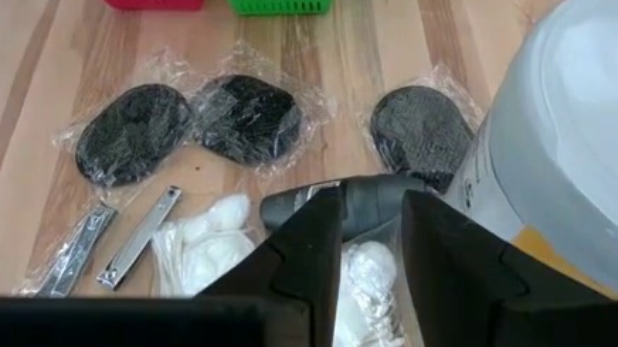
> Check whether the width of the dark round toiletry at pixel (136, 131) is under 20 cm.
yes
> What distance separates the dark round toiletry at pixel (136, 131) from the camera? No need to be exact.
36 cm
